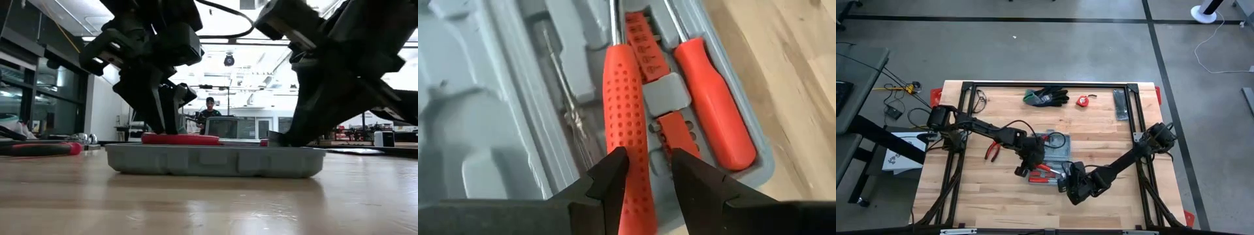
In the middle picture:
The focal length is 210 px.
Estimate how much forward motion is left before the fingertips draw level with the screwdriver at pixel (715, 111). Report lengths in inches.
1.1 inches
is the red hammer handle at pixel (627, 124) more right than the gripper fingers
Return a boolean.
False
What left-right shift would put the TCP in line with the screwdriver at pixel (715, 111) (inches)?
1.7 inches right
